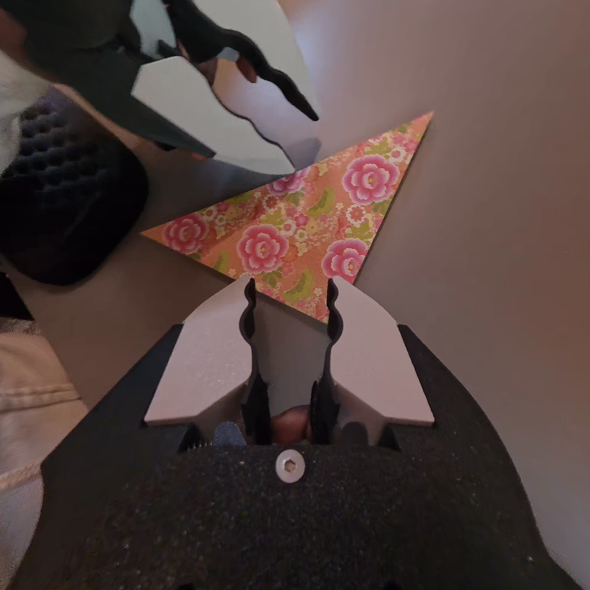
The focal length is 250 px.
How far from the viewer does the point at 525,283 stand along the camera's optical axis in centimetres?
13.8

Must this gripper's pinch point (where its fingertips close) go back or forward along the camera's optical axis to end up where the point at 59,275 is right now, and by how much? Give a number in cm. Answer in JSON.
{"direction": "forward", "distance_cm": 3.9}

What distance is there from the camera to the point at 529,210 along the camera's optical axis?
0.143 metres

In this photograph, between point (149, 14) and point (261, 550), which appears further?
point (149, 14)

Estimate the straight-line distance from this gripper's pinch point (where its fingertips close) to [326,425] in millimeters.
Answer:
85

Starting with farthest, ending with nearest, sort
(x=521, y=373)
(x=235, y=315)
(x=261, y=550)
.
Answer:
(x=521, y=373) > (x=235, y=315) > (x=261, y=550)

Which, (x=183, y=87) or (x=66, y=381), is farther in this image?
(x=66, y=381)

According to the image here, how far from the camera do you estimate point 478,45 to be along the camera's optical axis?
0.163 metres

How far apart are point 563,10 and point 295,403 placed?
0.978ft

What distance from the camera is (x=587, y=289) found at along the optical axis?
13.2 cm

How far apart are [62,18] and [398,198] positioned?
0.169 m

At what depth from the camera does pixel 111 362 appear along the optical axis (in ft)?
0.580

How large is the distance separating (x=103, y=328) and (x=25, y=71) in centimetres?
15.7

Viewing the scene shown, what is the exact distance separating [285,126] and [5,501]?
26.5cm

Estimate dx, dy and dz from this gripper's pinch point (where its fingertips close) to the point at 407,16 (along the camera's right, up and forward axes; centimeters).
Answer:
(8.1, 19.0, 3.2)

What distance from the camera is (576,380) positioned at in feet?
0.415

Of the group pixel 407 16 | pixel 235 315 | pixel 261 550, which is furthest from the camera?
pixel 407 16

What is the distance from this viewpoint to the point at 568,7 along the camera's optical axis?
156mm

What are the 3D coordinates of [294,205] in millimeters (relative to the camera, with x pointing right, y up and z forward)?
(-1, 61, 169)

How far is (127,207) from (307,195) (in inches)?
5.26

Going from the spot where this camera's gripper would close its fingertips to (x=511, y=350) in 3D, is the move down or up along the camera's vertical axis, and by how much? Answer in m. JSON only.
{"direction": "down", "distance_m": 0.039}

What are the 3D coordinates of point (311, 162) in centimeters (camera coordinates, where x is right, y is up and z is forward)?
(1.2, 9.3, 17.3)

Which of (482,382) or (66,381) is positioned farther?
(66,381)

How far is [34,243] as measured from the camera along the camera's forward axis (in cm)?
18.0

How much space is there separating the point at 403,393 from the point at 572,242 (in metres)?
0.151

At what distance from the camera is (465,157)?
0.506 feet

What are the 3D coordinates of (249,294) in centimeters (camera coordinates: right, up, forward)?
(-2.2, 0.0, 12.3)
